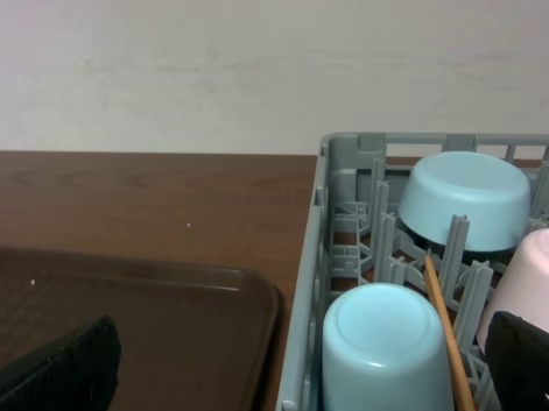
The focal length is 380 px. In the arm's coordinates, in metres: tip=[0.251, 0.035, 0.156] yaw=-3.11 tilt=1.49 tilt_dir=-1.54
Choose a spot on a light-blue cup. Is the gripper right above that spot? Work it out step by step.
Light-blue cup: pixel (386, 368)
Where the gripper would land: below the image
Error right in the image: about 0.035 m
Error up in the image: about 0.040 m
Image right, in the arm's axes = (cos(yaw), sin(yaw)) = (cos(-3.11), sin(-3.11)) = (-1.000, -0.032)
Image up, in the arm's axes = (-sin(yaw), cos(yaw)) = (0.032, -1.000)
Move = error right * image right + error up * image up = 0.035 * (-1.000, -0.032) + 0.040 * (0.032, -1.000) = (-0.034, -0.041) m
Goal = tip + move = (0.251, 0.035) + (-0.034, -0.041) = (0.217, -0.006) m
Distance to move = sqrt((-0.034)^2 + (-0.041)^2) = 0.053 m
Lined up (within 0.02 m)? 0.053 >= 0.02, so no
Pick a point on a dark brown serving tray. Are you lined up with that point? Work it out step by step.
Dark brown serving tray: pixel (192, 312)
Where the gripper would land: below the image
Error right in the image: about -0.096 m
Error up in the image: about 0.173 m
Image right, in the arm's axes = (cos(yaw), sin(yaw)) = (cos(-3.11), sin(-3.11)) = (-1.000, -0.032)
Image up, in the arm's axes = (-sin(yaw), cos(yaw)) = (0.032, -1.000)
Move = error right * image right + error up * image up = -0.096 * (-1.000, -0.032) + 0.173 * (0.032, -1.000) = (0.102, -0.170) m
Goal = tip + move = (0.251, 0.035) + (0.102, -0.170) = (0.353, -0.135) m
Distance to move = sqrt(0.102^2 + (-0.170)^2) = 0.198 m
Lined up (within 0.02 m)? 0.198 >= 0.02, so no
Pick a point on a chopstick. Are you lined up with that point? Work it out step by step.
Chopstick: pixel (462, 390)
Where the gripper would land: below the image
Error right in the image: about 0.096 m
Error up in the image: about 0.082 m
Image right, in the arm's axes = (cos(yaw), sin(yaw)) = (cos(-3.11), sin(-3.11)) = (-1.000, -0.032)
Image up, in the arm's axes = (-sin(yaw), cos(yaw)) = (0.032, -1.000)
Move = error right * image right + error up * image up = 0.096 * (-1.000, -0.032) + 0.082 * (0.032, -1.000) = (-0.093, -0.085) m
Goal = tip + move = (0.251, 0.035) + (-0.093, -0.085) = (0.158, -0.050) m
Distance to move = sqrt((-0.093)^2 + (-0.085)^2) = 0.126 m
Lined up (within 0.02 m)? 0.126 >= 0.02, so no
